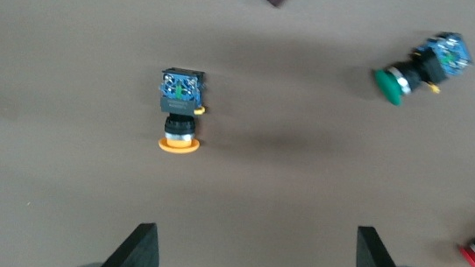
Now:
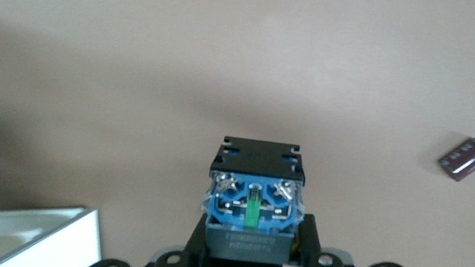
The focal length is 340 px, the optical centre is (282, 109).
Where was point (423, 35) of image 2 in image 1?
out of view
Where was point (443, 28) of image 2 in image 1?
out of view
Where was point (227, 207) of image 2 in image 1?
moved
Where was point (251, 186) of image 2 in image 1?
moved
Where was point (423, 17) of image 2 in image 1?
out of view
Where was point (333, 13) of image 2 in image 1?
out of view
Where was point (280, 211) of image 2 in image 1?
moved
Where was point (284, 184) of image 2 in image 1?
moved
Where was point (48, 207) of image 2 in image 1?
out of view
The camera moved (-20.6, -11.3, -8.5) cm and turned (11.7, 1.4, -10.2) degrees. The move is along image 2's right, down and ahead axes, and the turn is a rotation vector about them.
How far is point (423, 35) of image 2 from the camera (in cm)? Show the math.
In image 1: out of view, so can't triangulate
Estimated depth: about 39.8 cm
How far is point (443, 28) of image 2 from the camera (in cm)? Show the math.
In image 1: out of view, so can't triangulate
Estimated depth: about 39.7 cm
